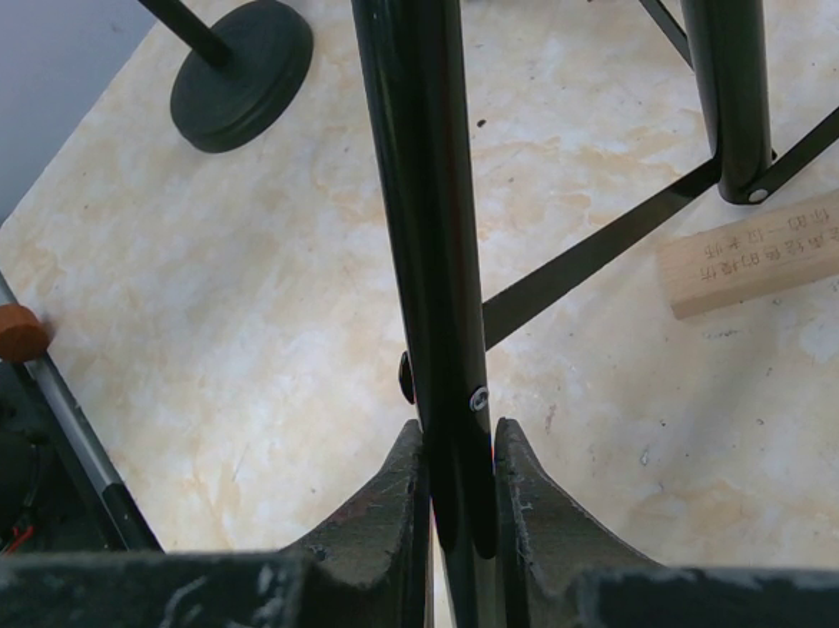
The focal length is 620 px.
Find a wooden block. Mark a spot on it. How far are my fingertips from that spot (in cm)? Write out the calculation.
Where the fingertips would meet: pixel (472, 433), depth ~ 14.9 cm
Wooden block: pixel (831, 235), depth ~ 20.2 cm
Forward = object depth - fingertip depth = 20.2 - 14.9 = 5.3 cm
Right of the fingertips ~ 11.6 cm
Down from the fingertips ~ -5.7 cm
Total distance = sqrt(forward**2 + right**2 + down**2) = sqrt(5.3**2 + 11.6**2 + (-5.7)**2) = 14.0 cm
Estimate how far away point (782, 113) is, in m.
0.239
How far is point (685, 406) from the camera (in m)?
0.218
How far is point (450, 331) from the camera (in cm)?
9.6
